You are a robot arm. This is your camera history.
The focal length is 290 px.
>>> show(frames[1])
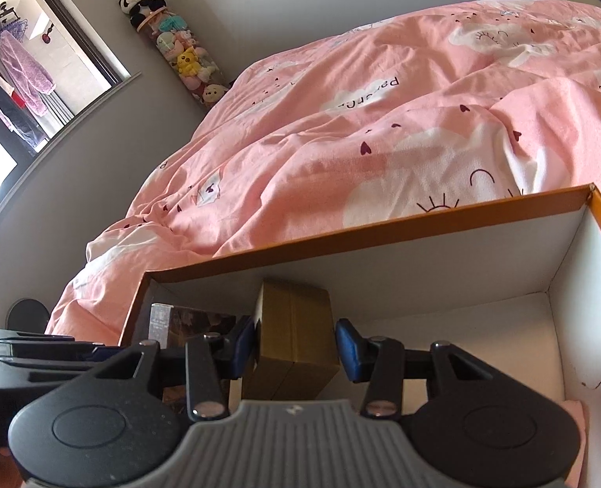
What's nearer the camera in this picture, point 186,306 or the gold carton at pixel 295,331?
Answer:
The gold carton at pixel 295,331
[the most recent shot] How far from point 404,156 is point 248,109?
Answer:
513mm
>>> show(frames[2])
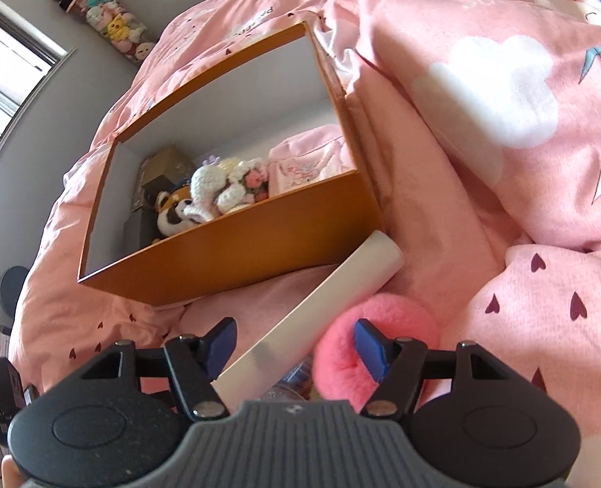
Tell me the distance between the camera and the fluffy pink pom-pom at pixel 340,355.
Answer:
157mm
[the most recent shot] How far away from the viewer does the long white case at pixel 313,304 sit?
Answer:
180mm
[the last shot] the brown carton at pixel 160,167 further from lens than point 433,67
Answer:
Yes
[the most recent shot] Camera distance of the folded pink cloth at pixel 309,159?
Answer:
270mm
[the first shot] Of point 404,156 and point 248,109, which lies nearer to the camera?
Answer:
Point 404,156
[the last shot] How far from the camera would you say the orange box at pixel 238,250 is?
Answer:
214mm
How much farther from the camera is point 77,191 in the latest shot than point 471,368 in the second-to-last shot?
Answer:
357mm
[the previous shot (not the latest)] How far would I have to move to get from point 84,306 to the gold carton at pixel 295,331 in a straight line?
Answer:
328mm
